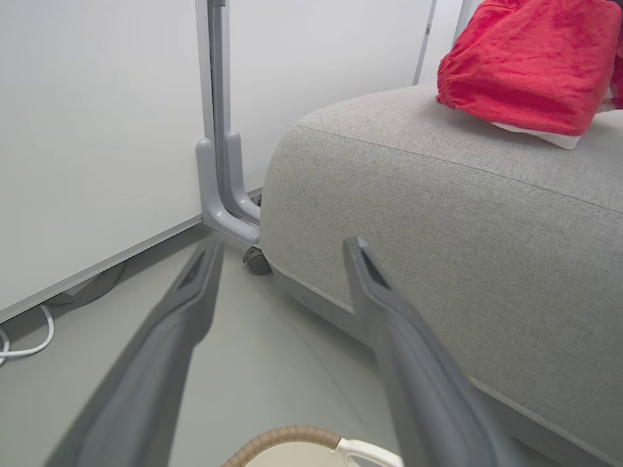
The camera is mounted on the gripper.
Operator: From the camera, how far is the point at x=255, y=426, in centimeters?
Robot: ~41.6cm
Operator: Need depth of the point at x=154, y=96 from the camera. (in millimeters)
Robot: ~498mm
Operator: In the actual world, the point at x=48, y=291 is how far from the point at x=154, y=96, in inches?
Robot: ~14.0in
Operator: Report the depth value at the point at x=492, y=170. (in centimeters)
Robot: ~30.0cm
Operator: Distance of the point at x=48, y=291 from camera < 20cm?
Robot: No
